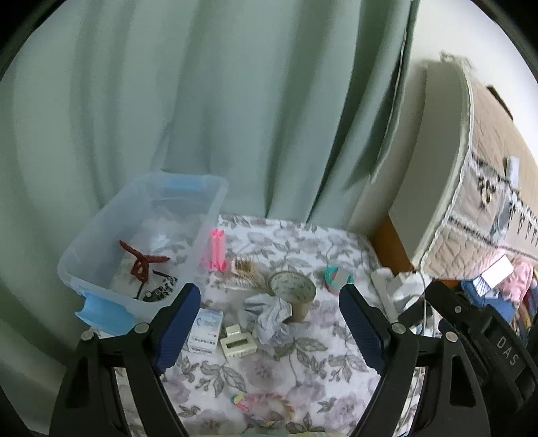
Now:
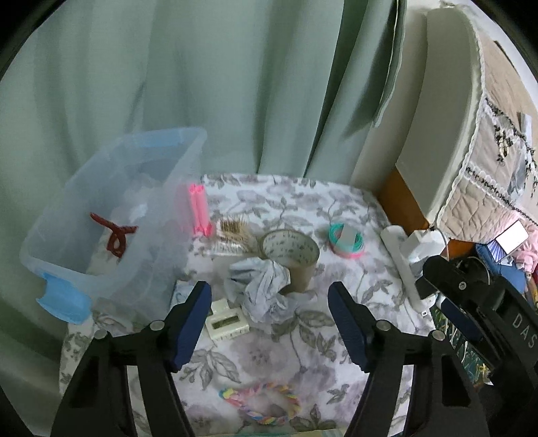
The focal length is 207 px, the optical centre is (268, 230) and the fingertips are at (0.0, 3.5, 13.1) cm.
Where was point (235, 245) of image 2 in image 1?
[246, 281]
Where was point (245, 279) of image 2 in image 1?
[258, 311]
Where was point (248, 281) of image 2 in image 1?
[259, 312]
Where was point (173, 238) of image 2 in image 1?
[192, 270]
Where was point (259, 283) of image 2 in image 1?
[269, 314]
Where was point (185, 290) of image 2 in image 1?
[203, 315]
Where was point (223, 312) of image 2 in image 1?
[235, 336]
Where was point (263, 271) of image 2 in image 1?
[271, 305]
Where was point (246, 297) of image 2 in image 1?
[258, 324]
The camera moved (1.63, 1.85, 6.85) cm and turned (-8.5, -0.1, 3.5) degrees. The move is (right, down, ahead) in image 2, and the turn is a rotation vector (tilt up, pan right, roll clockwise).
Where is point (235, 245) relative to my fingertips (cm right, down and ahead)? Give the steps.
Match in image 1: (246, 281)
Lens distortion: small
Without the rotation = (246, 281) rotated by (8.5, 0.1, -3.5) degrees = (249, 251)
Disparity in x = 249 − 235 = 14 px
Pixels from centre = 249 − 268 = -19 px
Depth = (focal length × move right − pixels from centre × move ahead) ÷ disparity = (207 × 1.63 − (-19) × 6.85) ÷ 14 = (337.41 − (-130.15)) ÷ 14 = 467.56 ÷ 14 = 33.4 cm
Right of the camera = (x − centre x) × depth ÷ focal length = (235 − 268) × 33.4 ÷ 207 = -5.3 cm
Down from the camera = (y − centre y) × depth ÷ focal length = (245 − 230) × 33.4 ÷ 207 = 2.4 cm
From the fingertips = (right, down, depth) − fingertips = (-5.3, 2.4, 33.4) − (0.0, 3.5, 13.1) = (-5.3, -1.1, 20.3) cm
Between the fingers? no
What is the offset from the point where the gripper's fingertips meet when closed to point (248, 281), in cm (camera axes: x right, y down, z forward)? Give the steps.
Match in image 1: (259, 312)
Lens distortion: small
Without the rotation = (259, 312) rotated by (8.5, 0.1, -3.5) degrees = (264, 279)
Disparity in x = 264 − 248 = 16 px
Pixels from centre = 264 − 268 = -4 px
Depth = (focal length × move right − pixels from centre × move ahead) ÷ disparity = (207 × 1.63 − (-4) × 6.85) ÷ 16 = (337.41 − (-27.4)) ÷ 16 = 364.81 ÷ 16 = 22.8 cm
Right of the camera ≈ -2.3 cm
Down from the camera ≈ 5.9 cm
From the fingertips = (right, down, depth) − fingertips = (-2.3, 5.9, 22.8) − (0.0, 3.5, 13.1) = (-2.3, 2.4, 9.7) cm
Between the fingers? no
